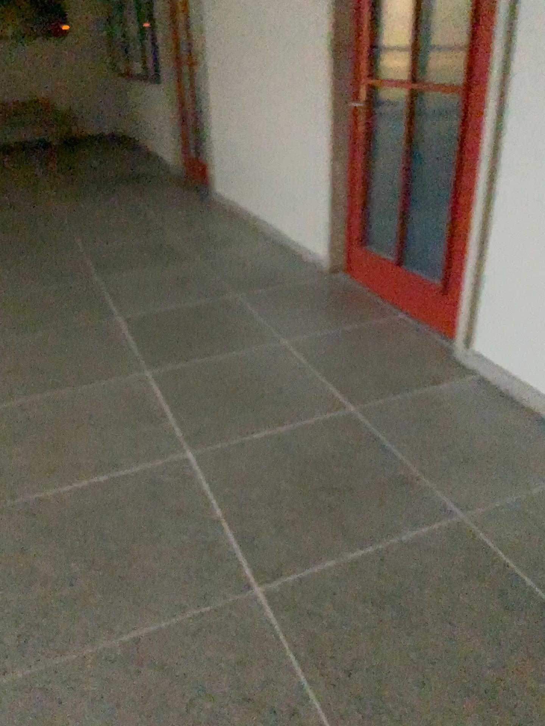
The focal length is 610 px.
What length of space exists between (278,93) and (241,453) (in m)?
2.78

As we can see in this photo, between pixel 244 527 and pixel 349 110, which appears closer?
pixel 244 527

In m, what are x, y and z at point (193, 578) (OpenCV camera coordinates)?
(-0.22, 0.63, 1.72)

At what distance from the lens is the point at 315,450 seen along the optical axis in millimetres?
2238

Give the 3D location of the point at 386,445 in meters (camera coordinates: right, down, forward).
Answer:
(0.42, 0.33, 2.25)

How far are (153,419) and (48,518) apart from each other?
608 millimetres

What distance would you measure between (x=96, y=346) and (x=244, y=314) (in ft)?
2.62

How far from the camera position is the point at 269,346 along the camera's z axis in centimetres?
299

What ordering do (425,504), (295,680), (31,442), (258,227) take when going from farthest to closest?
(258,227) > (31,442) > (425,504) > (295,680)

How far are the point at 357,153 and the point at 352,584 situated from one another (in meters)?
2.51

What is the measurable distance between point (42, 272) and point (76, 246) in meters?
0.51

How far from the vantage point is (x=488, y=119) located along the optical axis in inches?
94.1

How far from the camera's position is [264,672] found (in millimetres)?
1456

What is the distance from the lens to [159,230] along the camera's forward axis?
479 centimetres

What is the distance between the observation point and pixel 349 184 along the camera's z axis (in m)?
3.55

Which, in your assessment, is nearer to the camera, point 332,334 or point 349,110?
point 332,334

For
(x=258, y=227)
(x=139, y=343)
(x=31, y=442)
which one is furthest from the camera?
(x=258, y=227)

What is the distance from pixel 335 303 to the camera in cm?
345

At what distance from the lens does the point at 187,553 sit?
5.93 feet

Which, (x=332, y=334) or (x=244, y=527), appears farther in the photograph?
(x=332, y=334)

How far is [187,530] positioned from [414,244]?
88.2 inches

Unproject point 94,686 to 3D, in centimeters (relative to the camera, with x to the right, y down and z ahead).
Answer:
(-42, 78, 144)

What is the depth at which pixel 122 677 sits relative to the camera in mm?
1460
